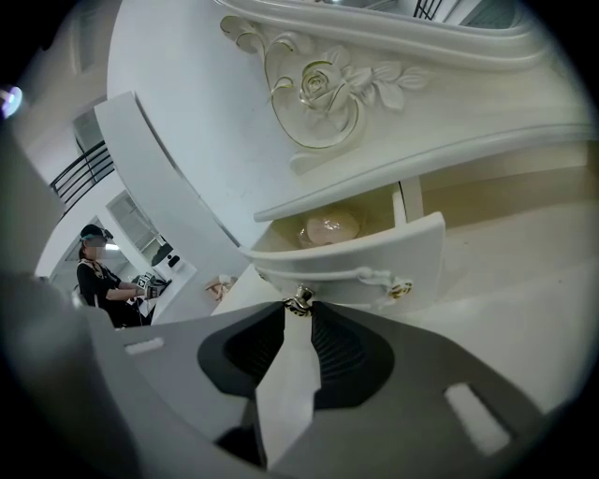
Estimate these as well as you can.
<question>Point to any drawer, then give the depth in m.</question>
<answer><365, 267>, 0.09 m</answer>
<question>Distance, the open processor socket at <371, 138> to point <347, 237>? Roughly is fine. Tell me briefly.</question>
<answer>I don't see the open processor socket anywhere in the frame.</answer>
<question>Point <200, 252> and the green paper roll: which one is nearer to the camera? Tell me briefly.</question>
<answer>No green paper roll in view, so I can't say.</answer>
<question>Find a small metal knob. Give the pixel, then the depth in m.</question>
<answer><300, 301>, 0.11 m</answer>
